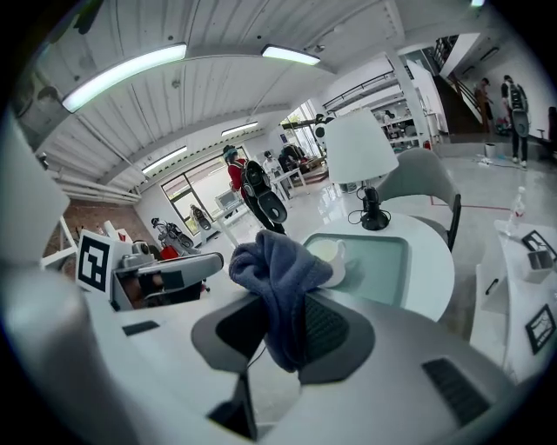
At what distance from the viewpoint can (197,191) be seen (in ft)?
12.624

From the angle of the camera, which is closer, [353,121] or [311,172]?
[353,121]

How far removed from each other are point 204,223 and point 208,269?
12.797 feet

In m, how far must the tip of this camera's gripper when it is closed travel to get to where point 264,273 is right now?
0.020

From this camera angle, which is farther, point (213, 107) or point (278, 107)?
point (278, 107)

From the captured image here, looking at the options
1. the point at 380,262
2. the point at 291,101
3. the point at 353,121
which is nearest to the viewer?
the point at 353,121

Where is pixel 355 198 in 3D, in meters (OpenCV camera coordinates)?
(1.230, -0.383, 2.023)

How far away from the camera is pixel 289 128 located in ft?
14.711

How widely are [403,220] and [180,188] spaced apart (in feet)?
16.516

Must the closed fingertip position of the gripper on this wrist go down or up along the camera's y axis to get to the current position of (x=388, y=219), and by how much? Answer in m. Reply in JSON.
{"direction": "up", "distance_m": 0.060}

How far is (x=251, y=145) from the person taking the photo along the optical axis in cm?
431.5

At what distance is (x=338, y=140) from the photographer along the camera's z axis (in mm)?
292

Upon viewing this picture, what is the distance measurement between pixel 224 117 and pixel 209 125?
423 mm

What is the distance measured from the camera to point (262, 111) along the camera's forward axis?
9.758 feet

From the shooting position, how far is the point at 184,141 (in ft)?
8.050

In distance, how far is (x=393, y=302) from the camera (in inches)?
7.27

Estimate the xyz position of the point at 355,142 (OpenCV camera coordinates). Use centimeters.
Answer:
(17.6, -19.0, 26.3)

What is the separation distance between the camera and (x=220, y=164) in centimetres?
410.2

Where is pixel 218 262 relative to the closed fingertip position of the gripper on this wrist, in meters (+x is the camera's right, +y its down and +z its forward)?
(-0.073, -0.001, 0.047)

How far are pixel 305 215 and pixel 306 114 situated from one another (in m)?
4.450

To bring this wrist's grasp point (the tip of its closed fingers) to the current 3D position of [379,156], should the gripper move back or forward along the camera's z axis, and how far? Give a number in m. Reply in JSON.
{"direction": "forward", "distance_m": 0.143}

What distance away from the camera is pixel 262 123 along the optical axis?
3865 millimetres

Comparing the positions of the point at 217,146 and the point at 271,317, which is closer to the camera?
the point at 271,317

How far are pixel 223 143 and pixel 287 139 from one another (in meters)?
2.397

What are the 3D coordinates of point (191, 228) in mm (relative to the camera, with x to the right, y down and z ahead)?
(-2988, 225, 3862)

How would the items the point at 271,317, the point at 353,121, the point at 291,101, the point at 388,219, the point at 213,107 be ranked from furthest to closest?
the point at 291,101
the point at 213,107
the point at 388,219
the point at 353,121
the point at 271,317

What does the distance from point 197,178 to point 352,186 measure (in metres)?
4.457
